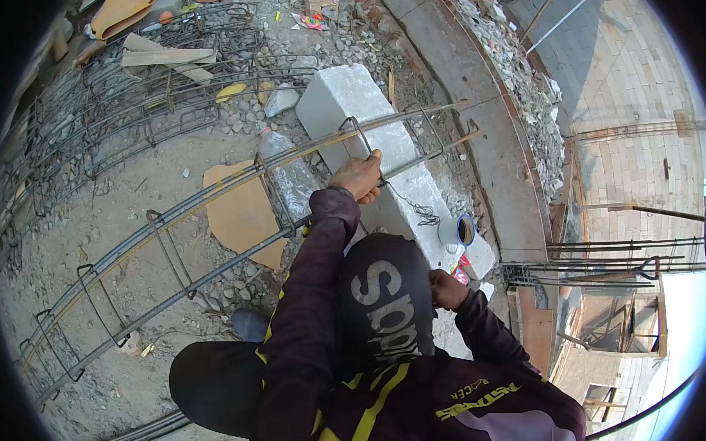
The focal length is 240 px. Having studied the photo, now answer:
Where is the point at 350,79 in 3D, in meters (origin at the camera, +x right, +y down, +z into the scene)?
(-0.008, -0.343, 0.512)

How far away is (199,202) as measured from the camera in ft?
1.089

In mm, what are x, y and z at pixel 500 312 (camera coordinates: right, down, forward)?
(756, 464, 997)

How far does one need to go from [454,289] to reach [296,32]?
95.0cm

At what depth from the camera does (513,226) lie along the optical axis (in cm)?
89.6

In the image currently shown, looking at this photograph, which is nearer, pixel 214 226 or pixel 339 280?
pixel 339 280

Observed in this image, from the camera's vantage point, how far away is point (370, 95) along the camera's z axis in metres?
0.534

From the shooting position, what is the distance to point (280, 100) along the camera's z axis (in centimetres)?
57.0

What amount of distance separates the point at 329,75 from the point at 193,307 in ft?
2.137

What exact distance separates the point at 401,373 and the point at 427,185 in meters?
0.441

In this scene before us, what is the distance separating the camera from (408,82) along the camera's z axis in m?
0.836

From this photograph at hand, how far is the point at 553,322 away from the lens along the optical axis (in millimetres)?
894

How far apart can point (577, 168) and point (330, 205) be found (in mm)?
4968

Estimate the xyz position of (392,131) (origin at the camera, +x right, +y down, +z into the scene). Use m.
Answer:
(0.095, -0.217, 0.548)

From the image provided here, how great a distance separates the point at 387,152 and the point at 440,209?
20.6 cm

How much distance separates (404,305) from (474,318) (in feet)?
0.737

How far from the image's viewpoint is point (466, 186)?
3.046 ft

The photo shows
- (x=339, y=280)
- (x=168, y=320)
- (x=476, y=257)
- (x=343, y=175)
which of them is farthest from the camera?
(x=476, y=257)

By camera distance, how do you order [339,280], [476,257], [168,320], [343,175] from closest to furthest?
[339,280], [343,175], [168,320], [476,257]

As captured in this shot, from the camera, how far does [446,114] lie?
882 millimetres

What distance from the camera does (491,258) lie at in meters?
0.914

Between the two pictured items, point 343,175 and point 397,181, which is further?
point 397,181

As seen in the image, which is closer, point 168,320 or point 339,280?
point 339,280
